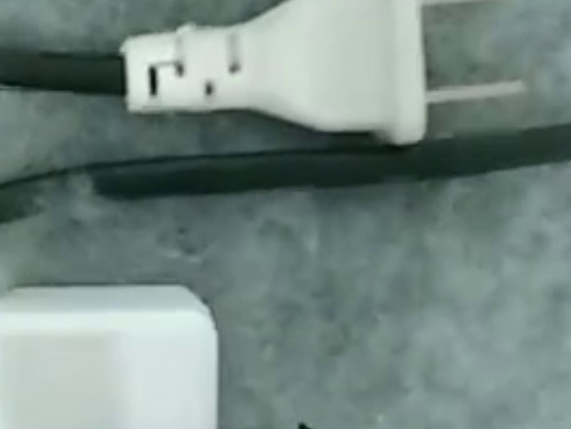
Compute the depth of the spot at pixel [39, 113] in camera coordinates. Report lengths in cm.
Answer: 11.8
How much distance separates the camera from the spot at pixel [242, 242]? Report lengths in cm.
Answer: 12.6
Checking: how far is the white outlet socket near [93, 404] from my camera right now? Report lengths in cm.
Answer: 11.4
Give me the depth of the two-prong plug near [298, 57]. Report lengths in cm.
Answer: 11.4
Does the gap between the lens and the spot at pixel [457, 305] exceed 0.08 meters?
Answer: Yes
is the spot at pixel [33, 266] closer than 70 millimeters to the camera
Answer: No
